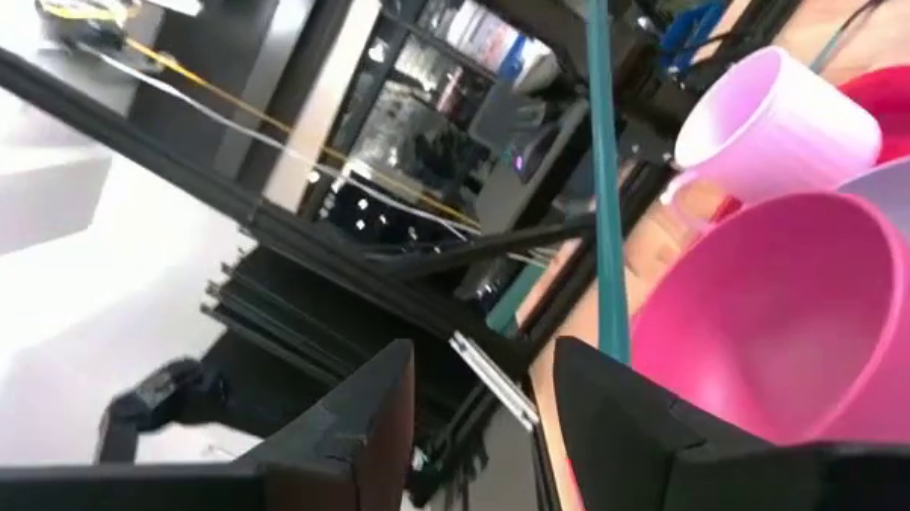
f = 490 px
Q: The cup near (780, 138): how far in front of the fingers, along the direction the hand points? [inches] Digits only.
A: 8.1
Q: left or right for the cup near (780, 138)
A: right
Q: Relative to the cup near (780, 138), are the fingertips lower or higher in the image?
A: lower
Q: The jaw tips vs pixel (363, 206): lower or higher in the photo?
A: lower
